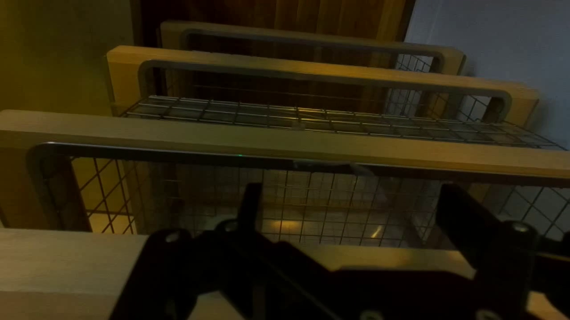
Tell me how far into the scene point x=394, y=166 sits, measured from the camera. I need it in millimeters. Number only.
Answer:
245
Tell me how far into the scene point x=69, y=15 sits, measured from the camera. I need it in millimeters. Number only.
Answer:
601
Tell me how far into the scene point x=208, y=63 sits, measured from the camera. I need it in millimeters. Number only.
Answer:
432
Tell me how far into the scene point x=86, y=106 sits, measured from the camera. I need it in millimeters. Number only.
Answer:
692
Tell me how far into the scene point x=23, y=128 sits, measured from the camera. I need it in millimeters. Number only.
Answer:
229
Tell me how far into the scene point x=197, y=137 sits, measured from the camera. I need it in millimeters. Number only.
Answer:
240
